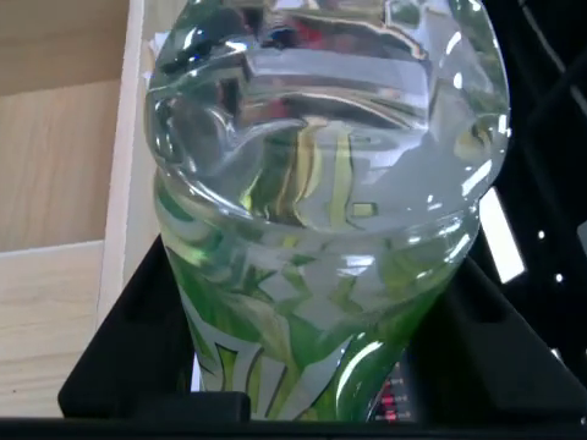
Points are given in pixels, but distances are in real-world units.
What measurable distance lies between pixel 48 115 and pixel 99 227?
47.0cm

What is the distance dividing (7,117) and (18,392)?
1199mm

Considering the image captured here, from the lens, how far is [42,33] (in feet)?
3.209

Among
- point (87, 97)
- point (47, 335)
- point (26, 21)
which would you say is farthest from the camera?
point (87, 97)

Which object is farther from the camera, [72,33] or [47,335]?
[72,33]

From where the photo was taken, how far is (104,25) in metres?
0.984

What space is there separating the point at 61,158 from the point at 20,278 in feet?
2.943

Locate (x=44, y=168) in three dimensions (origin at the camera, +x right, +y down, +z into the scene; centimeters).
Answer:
(-68.5, -14.3, 106.0)

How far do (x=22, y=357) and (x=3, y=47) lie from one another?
1059mm

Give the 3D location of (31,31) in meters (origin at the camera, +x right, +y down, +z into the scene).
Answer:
(-0.663, -0.478, 0.967)

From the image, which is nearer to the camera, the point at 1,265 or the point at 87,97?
the point at 1,265

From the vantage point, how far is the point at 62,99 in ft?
3.806

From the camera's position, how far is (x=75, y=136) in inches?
43.53

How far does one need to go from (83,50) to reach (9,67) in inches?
8.62

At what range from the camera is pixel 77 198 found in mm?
1005

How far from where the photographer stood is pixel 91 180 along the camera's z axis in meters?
1.030

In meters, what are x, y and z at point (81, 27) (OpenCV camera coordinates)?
(-0.539, -0.490, 0.981)

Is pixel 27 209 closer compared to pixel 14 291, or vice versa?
pixel 14 291

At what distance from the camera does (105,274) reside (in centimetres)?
30.4

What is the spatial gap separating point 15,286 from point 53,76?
1019mm

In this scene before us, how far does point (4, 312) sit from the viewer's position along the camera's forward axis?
0.300 m

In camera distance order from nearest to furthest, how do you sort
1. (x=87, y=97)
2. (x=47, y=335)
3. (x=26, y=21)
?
(x=47, y=335)
(x=26, y=21)
(x=87, y=97)

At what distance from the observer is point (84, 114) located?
3.752 feet
